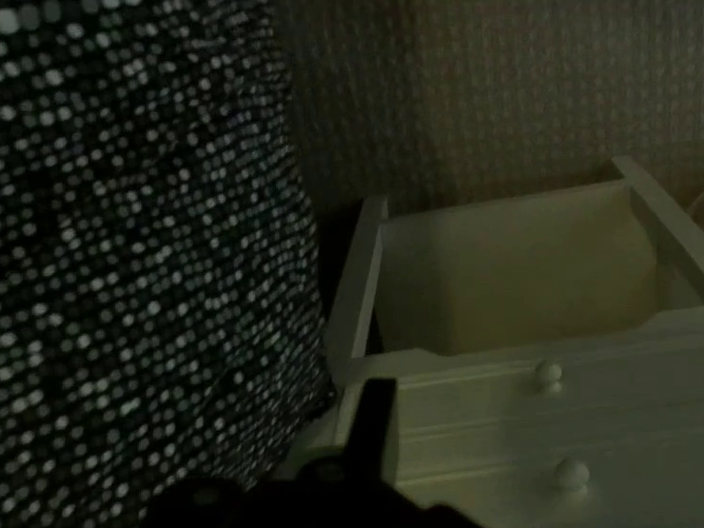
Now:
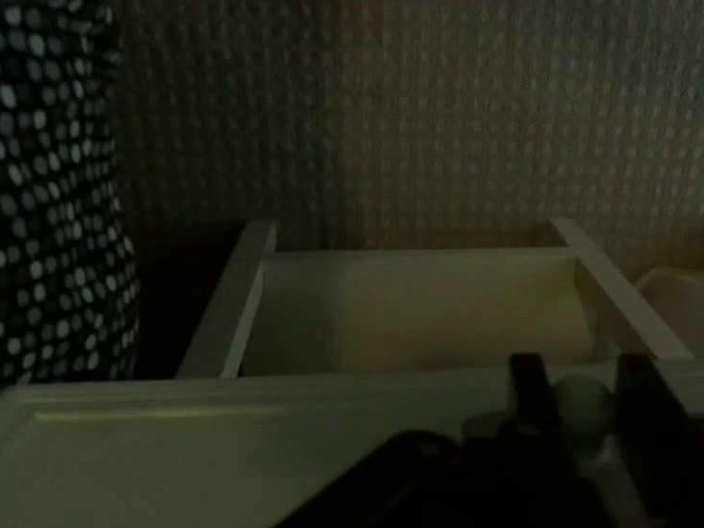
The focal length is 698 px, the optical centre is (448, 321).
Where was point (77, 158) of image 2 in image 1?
[284, 158]
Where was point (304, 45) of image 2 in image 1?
[391, 50]
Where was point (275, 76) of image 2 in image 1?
[371, 79]
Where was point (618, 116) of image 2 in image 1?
[658, 60]
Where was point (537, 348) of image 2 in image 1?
[607, 270]
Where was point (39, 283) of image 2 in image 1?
[279, 224]
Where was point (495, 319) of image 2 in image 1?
[570, 246]
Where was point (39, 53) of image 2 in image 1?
[265, 108]
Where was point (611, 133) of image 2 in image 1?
[653, 76]
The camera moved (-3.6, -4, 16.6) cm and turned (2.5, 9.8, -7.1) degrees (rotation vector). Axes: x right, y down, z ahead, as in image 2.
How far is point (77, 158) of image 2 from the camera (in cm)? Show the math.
In image 1: (284, 158)
Lens distortion: small
Corrected for the turn = (284, 158) rotated by (-2.5, -9.8, 7.1) degrees = (175, 154)
Disparity in x = 175 - 77 = 98 px
Pixels from centre = 175 - 448 = -273 px
Depth = (focal length · move right - pixels from centre · move ahead) / disparity = (698 · (-3.6) - (-273) · 16.6) / 98 = (-2512.8 - (-4531.8)) / 98 = 2019 / 98 = 20.6 cm
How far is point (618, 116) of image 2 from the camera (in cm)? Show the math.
In image 1: (658, 60)
Lens distortion: small
Corrected for the turn = (658, 60) rotated by (-2.5, -9.8, 7.1) degrees = (558, 123)
Disparity in x = 558 - 618 = -60 px
Pixels from centre = 558 - 448 = 110 px
Depth = (focal length · move right - pixels from centre · move ahead) / disparity = (698 · (-3.6) - 110 · 16.6) / (-60) = (-2512.8 - 1826) / (-60) = -4338.8 / (-60) = 72.3 cm
